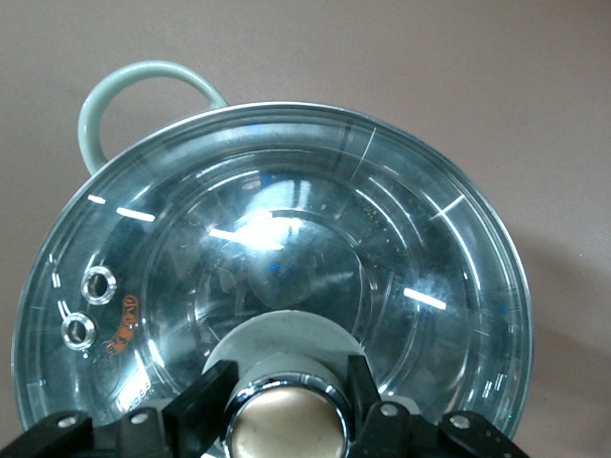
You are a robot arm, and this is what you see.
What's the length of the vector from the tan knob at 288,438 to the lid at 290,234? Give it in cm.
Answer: Around 9.7 centimeters.
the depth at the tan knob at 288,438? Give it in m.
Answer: Around 0.130 meters.
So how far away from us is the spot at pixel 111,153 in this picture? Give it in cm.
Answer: Around 29.7 centimeters.
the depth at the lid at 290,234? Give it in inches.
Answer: Around 7.9 inches.
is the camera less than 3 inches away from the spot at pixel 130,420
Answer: No.
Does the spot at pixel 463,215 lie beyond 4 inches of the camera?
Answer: Yes.
